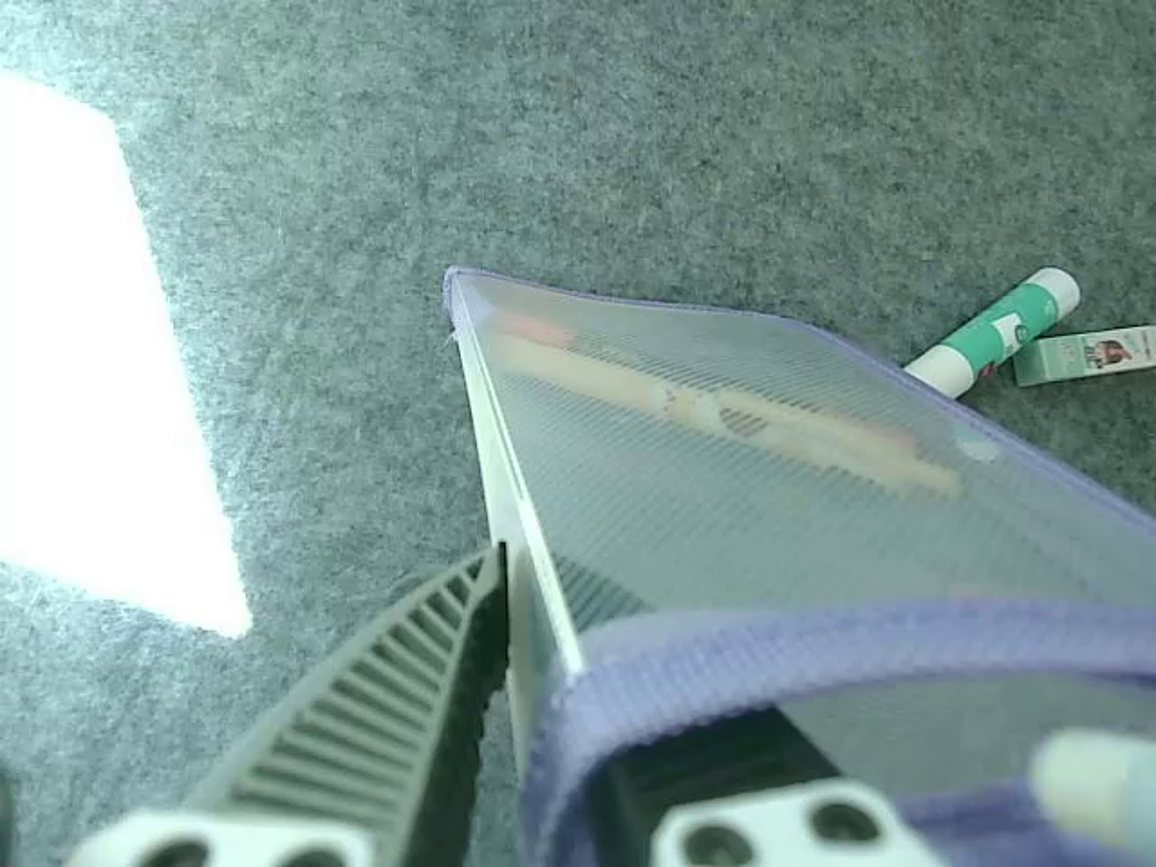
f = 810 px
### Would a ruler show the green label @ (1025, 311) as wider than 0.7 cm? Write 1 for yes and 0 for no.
1

